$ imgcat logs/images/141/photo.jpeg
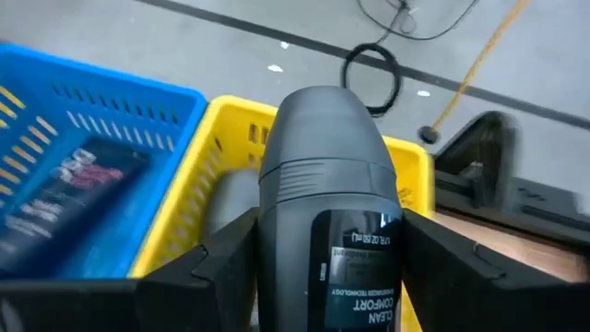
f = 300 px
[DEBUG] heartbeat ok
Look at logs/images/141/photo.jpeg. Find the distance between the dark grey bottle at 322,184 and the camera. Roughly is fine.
8 cm.
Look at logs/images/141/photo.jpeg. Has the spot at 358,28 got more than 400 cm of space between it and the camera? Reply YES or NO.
NO.
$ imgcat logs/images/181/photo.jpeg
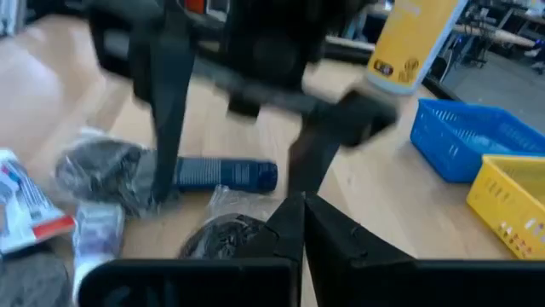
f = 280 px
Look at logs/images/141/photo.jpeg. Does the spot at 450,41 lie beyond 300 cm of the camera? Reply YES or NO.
NO.
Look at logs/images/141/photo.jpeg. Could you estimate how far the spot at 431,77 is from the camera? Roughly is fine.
160 cm.
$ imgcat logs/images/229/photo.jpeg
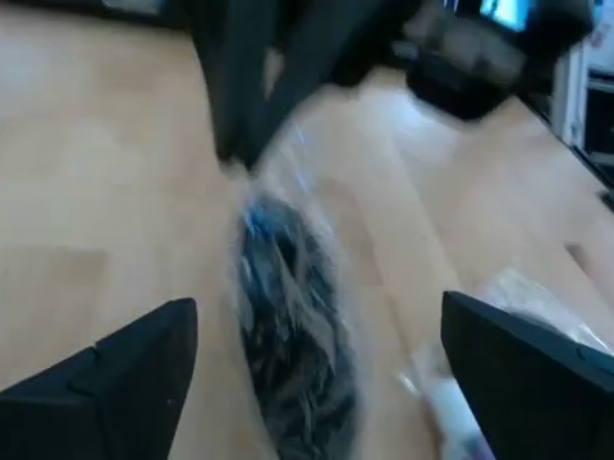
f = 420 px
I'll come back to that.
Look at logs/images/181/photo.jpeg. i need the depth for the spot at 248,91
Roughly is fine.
16 cm.
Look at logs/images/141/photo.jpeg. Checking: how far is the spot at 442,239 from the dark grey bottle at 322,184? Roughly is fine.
3 cm.
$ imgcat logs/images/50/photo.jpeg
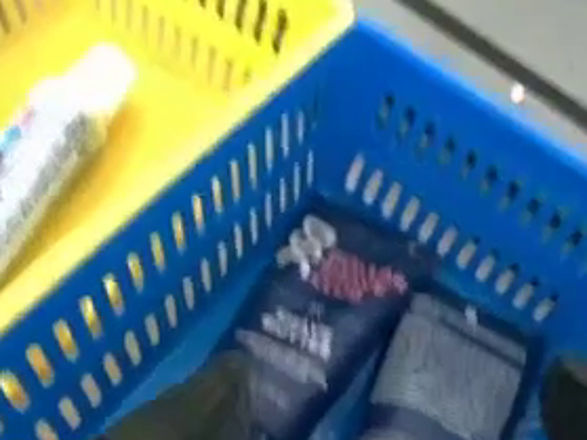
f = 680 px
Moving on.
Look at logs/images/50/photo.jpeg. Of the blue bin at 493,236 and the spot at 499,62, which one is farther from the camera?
The spot at 499,62.
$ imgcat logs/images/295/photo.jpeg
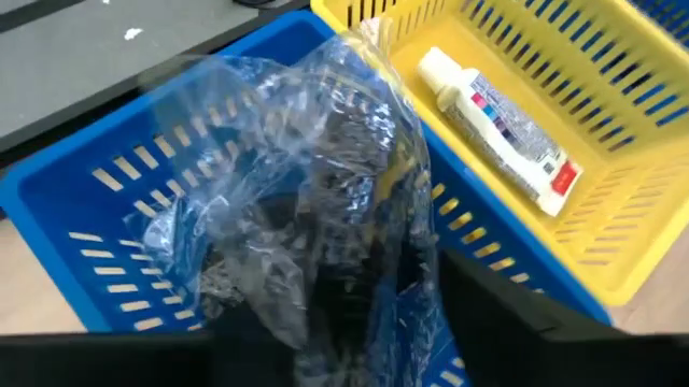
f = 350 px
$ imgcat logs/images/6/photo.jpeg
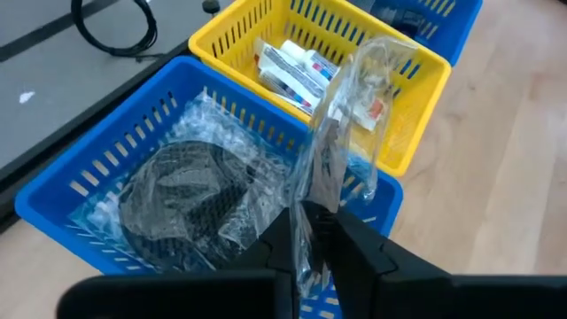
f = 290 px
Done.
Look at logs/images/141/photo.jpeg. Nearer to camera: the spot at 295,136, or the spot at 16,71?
The spot at 295,136.
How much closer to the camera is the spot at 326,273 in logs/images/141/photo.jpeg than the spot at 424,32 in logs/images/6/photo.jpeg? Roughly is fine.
21 cm.
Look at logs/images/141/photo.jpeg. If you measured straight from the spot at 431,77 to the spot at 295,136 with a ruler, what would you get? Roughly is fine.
173 cm.
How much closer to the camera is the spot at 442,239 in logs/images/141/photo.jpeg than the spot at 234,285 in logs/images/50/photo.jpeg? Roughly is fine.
12 cm.
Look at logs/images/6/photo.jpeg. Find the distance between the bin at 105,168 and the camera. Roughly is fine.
16 cm.
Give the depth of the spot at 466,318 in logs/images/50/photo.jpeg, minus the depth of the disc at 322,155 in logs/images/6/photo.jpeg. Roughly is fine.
10 cm.
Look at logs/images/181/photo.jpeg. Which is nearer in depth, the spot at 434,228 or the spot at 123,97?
The spot at 434,228.
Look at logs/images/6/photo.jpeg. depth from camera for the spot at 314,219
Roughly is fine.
9 cm.
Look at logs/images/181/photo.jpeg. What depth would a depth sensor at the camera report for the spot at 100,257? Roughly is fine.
16 cm.
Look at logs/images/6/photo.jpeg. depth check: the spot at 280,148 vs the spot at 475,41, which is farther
The spot at 475,41.
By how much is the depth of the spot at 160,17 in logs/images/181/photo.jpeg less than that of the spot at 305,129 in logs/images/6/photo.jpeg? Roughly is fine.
3 cm.
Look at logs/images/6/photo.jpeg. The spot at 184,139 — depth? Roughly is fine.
18 cm.
